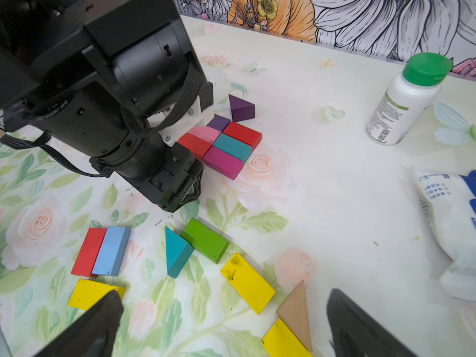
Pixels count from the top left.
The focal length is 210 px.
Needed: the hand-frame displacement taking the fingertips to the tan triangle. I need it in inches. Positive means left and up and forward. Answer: (-2.6, -4.4, 2.6)
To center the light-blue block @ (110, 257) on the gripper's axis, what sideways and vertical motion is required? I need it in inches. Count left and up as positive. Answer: (5.9, -4.7)
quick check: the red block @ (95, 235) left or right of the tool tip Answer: left
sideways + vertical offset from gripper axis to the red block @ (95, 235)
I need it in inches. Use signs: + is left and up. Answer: (7.1, -4.2)
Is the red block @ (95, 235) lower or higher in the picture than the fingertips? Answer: higher
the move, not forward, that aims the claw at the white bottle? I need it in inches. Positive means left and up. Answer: (-8.7, 2.6)
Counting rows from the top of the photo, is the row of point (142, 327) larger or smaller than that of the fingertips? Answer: larger
